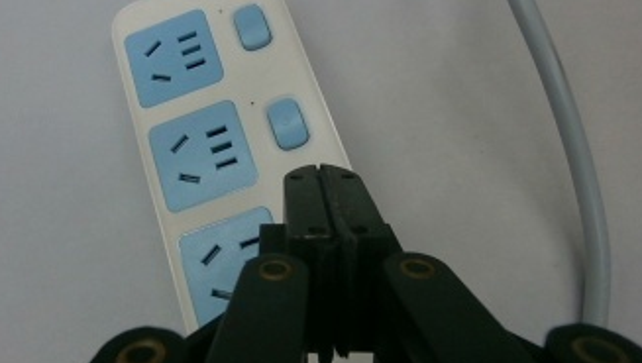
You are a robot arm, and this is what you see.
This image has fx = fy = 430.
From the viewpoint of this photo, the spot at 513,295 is one hundred sixty-five millimetres away.
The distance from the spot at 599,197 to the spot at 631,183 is twenty-one millimetres.
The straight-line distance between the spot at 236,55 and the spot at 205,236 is sixty-nine millimetres.
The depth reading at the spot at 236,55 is one hundred sixty millimetres.
